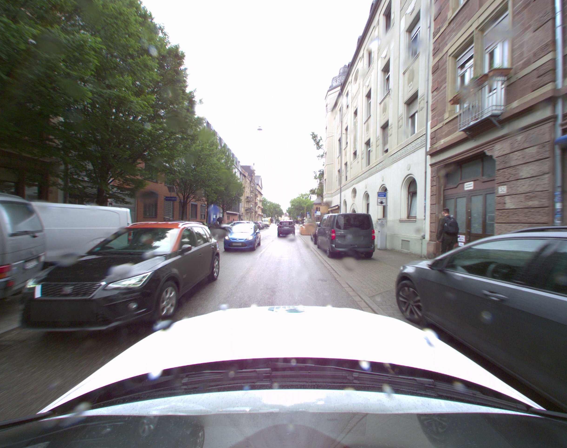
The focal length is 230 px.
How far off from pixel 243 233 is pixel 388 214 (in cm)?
822

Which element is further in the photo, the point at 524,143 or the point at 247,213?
the point at 247,213

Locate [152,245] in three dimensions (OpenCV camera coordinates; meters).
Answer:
(-3.01, 0.49, 5.14)

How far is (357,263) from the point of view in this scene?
795 centimetres

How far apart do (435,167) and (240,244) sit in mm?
9158

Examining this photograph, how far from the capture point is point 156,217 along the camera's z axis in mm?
24426

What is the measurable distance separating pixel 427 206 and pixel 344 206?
47.2 feet

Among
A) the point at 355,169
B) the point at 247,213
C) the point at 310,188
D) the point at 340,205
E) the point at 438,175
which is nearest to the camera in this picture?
the point at 438,175

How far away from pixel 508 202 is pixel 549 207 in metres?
0.85

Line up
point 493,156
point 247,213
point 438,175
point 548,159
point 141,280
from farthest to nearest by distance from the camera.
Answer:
point 247,213
point 438,175
point 493,156
point 548,159
point 141,280

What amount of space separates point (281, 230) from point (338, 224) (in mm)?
13186

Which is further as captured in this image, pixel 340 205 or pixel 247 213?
pixel 247 213

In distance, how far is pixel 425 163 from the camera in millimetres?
9225

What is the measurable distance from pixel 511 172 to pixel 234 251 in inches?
409

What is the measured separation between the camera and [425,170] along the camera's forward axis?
9.22 metres

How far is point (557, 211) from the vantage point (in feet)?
15.6

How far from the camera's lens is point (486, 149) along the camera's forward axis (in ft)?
20.9

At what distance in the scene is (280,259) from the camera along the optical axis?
29.6 feet

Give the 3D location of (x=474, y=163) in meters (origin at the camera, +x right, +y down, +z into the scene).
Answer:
(6.04, -1.90, 7.13)

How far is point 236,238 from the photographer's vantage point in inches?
459

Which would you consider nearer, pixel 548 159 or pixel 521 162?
pixel 548 159

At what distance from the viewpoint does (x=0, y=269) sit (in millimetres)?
3281

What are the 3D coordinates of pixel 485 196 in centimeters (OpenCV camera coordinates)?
(598, -80, 670)
